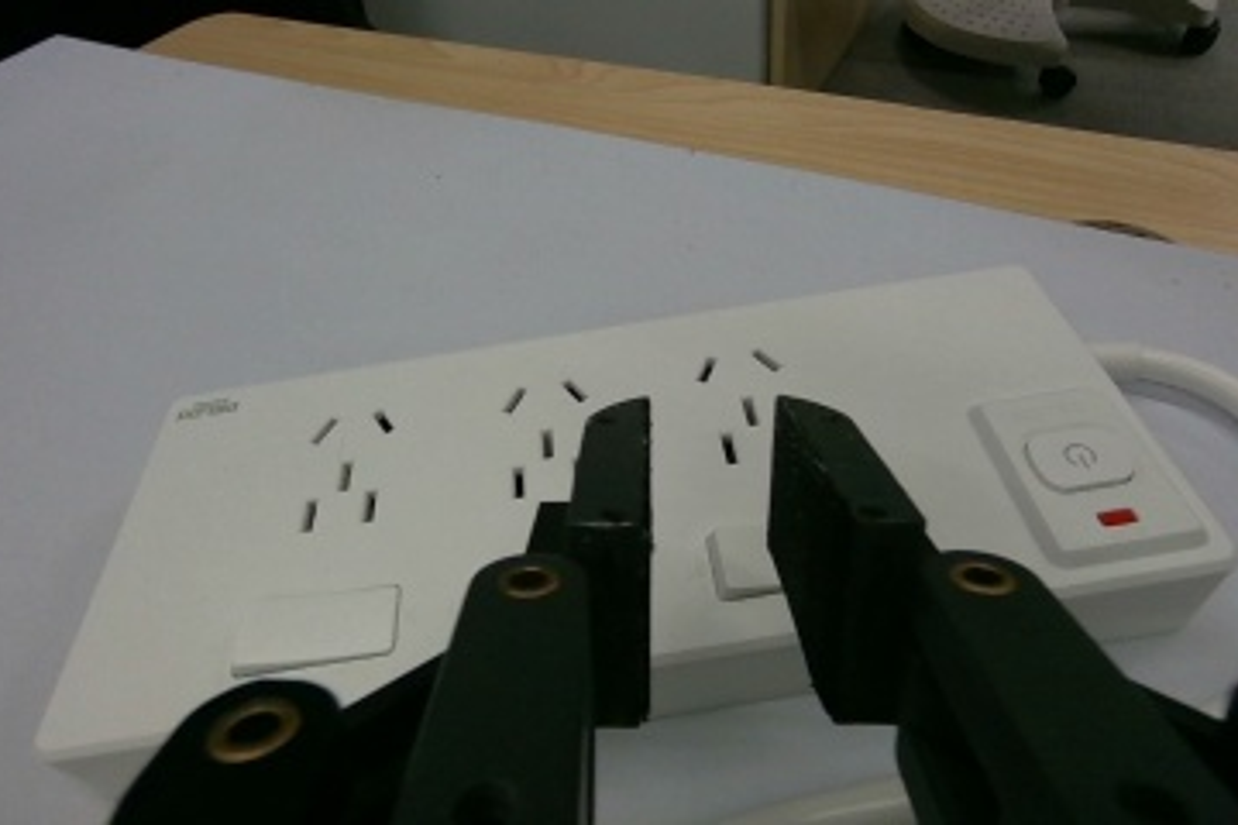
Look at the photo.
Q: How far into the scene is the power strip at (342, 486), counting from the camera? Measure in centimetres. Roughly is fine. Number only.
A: 16
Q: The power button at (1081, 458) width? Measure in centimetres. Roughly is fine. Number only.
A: 2
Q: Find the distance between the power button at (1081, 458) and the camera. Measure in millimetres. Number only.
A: 141
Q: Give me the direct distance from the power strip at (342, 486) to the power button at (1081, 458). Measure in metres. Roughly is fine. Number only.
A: 0.15
